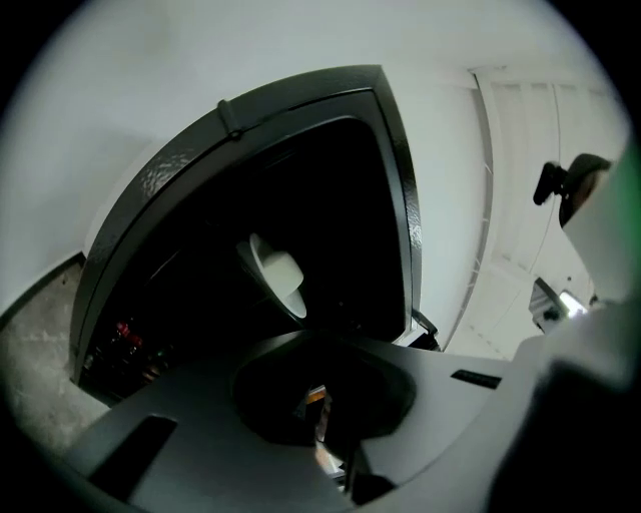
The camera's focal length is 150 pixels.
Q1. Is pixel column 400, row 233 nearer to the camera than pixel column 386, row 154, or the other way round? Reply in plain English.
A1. Out of pixel column 386, row 154 and pixel column 400, row 233, closest to the camera is pixel column 386, row 154.

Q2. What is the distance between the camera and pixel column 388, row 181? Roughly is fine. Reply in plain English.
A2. As far as I can tell, pixel column 388, row 181 is 10 cm from the camera.

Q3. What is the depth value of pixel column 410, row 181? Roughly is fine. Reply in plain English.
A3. The camera's distance to pixel column 410, row 181 comes out to 10 cm.

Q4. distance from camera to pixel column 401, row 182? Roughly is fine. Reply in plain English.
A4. From where the picture was taken, pixel column 401, row 182 is about 10 cm away.

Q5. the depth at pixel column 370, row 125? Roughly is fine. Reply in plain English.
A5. Pixel column 370, row 125 lies at roughly 7 cm from the camera.

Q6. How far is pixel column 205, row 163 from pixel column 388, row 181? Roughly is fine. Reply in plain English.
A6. The estimated distance from pixel column 388, row 181 to pixel column 205, row 163 is 12 cm.

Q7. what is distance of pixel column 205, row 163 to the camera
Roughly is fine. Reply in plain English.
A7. The image puts pixel column 205, row 163 at a depth of 6 cm.

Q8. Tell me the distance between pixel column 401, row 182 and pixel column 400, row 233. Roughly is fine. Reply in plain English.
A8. Measured point to point, pixel column 401, row 182 and pixel column 400, row 233 are 5 cm apart.

